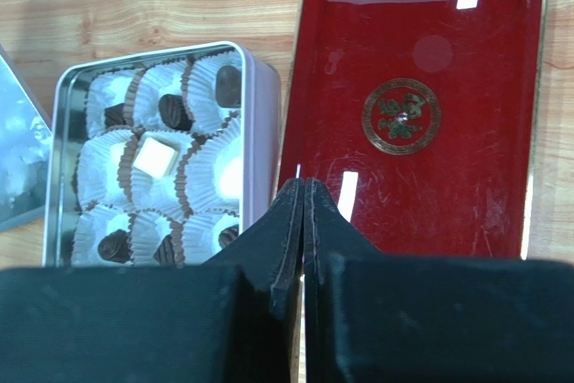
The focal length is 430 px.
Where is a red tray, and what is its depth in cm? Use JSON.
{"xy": [428, 24], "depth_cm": 30.7}
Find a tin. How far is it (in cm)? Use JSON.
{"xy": [262, 133], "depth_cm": 32.4}
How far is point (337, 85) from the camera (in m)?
0.33
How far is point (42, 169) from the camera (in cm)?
41.8
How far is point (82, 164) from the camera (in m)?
0.38
